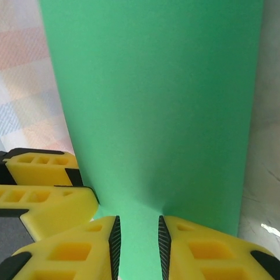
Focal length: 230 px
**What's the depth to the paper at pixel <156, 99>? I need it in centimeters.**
8.2 centimeters

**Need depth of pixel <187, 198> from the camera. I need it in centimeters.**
9.1 centimeters

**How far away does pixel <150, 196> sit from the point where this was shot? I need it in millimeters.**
102 millimeters

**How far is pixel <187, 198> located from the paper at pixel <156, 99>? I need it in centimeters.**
4.1 centimeters

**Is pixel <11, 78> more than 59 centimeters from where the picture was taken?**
no

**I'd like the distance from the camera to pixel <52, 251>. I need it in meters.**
0.064 meters

